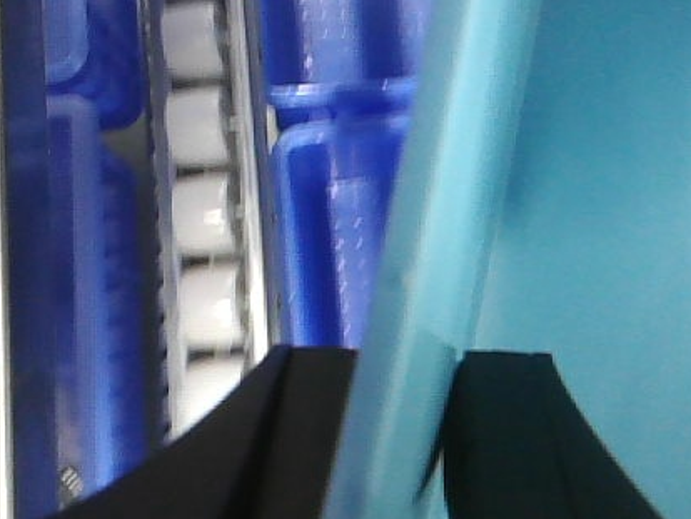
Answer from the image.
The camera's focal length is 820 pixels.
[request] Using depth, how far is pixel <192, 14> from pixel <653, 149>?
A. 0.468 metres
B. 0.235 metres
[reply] B
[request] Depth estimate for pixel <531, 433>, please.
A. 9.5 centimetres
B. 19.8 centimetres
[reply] A
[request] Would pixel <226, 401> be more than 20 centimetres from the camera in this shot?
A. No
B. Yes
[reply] A
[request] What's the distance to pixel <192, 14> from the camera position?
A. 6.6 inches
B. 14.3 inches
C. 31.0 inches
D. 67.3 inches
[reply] B
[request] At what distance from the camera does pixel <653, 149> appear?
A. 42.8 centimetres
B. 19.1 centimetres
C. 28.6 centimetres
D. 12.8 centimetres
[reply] B
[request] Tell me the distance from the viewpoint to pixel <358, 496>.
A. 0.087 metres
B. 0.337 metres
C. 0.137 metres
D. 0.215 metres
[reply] A
